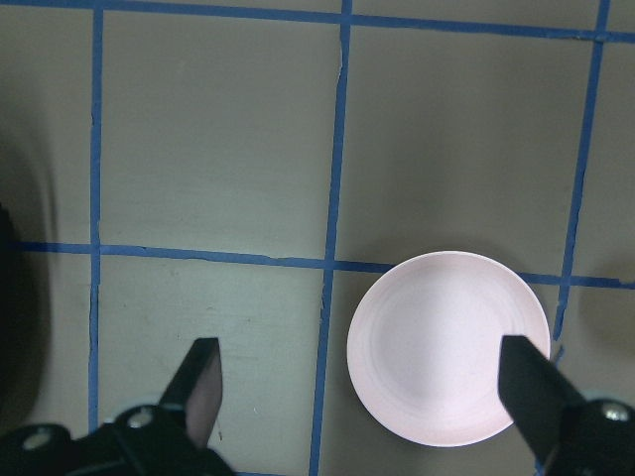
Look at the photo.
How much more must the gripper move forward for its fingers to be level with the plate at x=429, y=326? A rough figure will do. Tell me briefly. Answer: The plate: 12 in.
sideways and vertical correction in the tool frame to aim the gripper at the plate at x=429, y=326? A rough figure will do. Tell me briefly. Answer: You'd move 3 in right and 5 in down.
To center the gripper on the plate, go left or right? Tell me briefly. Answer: My answer: right.
